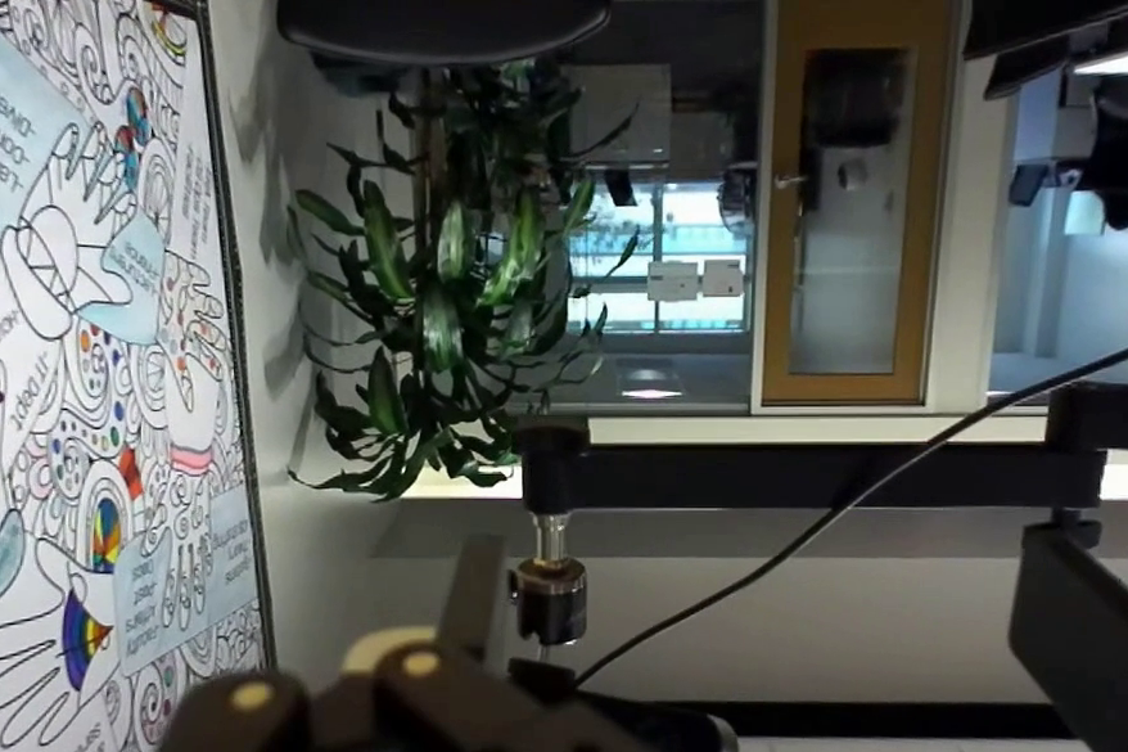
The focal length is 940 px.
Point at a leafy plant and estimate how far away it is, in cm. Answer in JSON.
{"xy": [450, 280], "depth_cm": 225.8}
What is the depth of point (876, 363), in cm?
484.1
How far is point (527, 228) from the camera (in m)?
2.180
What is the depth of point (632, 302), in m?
4.901
